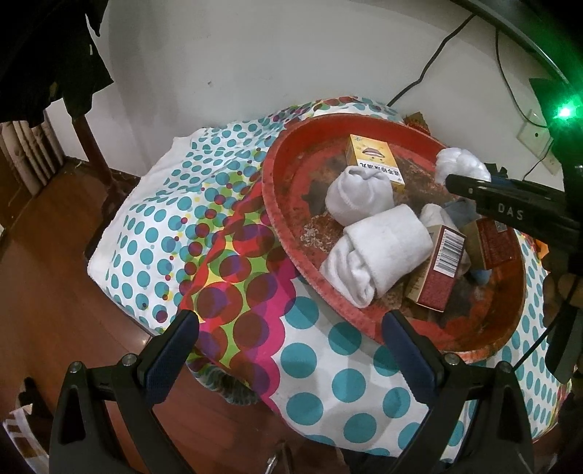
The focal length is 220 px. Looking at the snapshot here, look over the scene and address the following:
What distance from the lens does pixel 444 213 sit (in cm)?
17.7

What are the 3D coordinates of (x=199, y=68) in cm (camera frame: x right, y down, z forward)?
(-23.7, -46.6, 40.8)

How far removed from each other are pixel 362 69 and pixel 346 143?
21.4 centimetres

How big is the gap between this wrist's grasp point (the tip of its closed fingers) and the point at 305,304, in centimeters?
3.1

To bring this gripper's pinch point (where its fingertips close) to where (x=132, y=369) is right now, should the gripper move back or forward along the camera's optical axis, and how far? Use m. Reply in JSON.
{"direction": "back", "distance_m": 0.074}

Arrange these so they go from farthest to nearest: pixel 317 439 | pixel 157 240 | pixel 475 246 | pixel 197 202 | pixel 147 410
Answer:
pixel 197 202 > pixel 157 240 > pixel 475 246 > pixel 317 439 > pixel 147 410

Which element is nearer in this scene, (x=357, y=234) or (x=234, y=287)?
(x=357, y=234)

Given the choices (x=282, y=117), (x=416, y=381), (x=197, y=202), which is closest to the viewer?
(x=416, y=381)

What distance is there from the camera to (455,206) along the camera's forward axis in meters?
0.190

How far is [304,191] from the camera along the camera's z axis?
0.723ft

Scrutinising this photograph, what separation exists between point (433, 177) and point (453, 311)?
20.3 centimetres

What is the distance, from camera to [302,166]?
24.3 centimetres

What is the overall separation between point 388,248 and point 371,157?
133 millimetres

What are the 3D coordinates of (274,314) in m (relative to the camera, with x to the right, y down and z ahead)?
(-0.011, 0.046, 0.153)

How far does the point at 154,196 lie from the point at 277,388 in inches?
16.53

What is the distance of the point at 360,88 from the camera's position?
35.3 cm

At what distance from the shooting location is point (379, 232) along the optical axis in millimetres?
135

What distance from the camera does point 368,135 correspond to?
29.0 centimetres

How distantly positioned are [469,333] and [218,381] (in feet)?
1.025

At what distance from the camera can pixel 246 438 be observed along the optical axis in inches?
22.73

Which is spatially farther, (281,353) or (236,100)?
(236,100)

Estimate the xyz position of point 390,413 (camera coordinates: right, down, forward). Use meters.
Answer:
(0.071, 0.118, 0.116)

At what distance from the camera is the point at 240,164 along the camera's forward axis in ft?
1.200

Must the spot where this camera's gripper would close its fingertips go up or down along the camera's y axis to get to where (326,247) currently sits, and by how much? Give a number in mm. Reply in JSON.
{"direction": "up", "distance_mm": 35}

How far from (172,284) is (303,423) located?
26.5 centimetres

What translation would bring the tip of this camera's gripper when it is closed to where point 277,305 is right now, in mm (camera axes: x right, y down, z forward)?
(-9, 6, 26)

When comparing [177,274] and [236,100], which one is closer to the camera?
[177,274]
